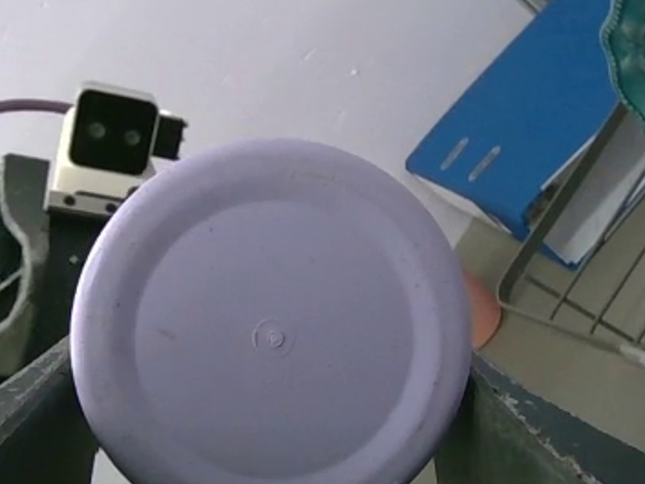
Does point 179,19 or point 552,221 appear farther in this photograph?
point 179,19

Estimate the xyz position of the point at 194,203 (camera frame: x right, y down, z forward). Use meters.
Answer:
(-0.020, -0.006, 0.109)

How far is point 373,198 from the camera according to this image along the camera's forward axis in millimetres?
113

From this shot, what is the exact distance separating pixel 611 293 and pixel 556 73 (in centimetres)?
25.0

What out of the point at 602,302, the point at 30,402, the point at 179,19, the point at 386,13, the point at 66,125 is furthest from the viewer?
the point at 386,13

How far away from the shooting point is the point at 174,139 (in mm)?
378

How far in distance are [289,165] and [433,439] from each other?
0.157 ft

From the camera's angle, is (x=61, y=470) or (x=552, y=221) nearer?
(x=61, y=470)

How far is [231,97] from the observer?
0.81m

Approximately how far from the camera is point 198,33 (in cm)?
79.6

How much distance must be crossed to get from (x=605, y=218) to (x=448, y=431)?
528 mm

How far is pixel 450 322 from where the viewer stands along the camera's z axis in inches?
4.44

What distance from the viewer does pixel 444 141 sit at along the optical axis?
32.15 inches

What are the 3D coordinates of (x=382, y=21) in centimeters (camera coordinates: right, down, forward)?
(7.1, -26.2, 85.3)

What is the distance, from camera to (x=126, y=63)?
0.78 meters

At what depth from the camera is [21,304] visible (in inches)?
10.34

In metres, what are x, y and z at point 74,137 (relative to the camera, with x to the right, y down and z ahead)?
(-0.123, -0.052, 0.349)

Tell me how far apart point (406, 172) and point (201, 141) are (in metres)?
0.25

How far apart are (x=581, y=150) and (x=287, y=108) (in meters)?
0.37

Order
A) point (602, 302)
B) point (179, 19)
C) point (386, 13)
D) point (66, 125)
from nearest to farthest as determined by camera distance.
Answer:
point (66, 125), point (602, 302), point (179, 19), point (386, 13)

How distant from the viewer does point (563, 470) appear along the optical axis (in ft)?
0.26

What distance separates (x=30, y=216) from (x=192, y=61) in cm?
53.5
